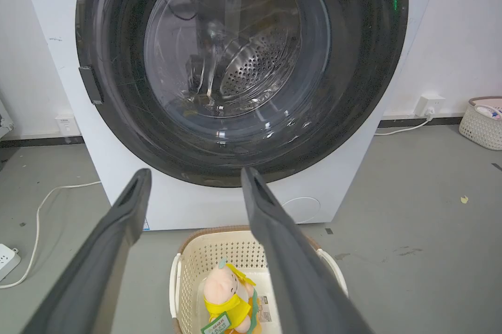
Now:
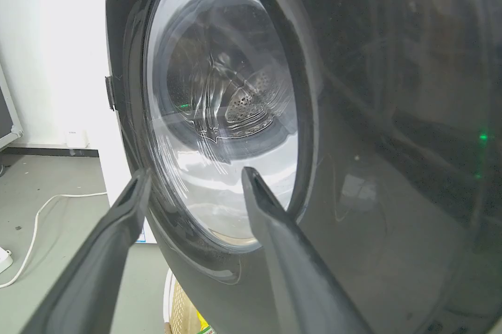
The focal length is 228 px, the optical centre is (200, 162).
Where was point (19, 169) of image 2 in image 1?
[17, 163]
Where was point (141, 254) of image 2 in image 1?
[147, 241]
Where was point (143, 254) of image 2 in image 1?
[150, 241]
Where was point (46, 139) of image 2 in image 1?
[39, 128]
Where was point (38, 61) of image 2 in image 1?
[15, 47]
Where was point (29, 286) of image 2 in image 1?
[39, 282]
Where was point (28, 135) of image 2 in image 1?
[20, 126]
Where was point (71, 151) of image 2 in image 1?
[66, 139]
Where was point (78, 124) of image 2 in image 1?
[69, 111]
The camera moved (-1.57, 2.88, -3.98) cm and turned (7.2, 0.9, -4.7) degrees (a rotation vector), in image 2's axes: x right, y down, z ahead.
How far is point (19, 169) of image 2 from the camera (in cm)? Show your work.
Same point in image 1: (17, 163)
Lens distortion: small
Without the rotation = (17, 163) rotated by (-7.2, -0.9, 4.7) degrees = (10, 176)
Parallax in x = 10 − 19 = -9 px, too small to triangulate
Depth ≈ 106.5 cm
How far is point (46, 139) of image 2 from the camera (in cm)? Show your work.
Same point in image 1: (39, 128)
Lens distortion: small
Without the rotation = (39, 128) rotated by (-7.2, -0.9, 4.7) degrees = (38, 144)
Parallax in x = 38 − 46 = -8 px, too small to triangulate
Depth ≈ 112.0 cm
